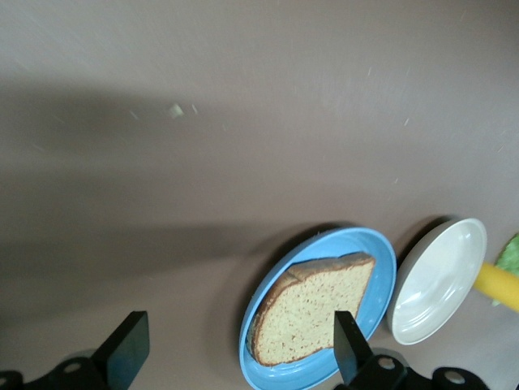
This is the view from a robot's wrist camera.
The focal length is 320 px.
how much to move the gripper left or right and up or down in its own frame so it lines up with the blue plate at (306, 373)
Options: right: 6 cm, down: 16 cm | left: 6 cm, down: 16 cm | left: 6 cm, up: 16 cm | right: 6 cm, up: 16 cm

right: 6 cm, down: 16 cm

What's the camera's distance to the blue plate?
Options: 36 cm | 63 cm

36 cm

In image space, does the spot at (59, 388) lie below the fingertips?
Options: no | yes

yes

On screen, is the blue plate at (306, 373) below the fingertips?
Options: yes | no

yes

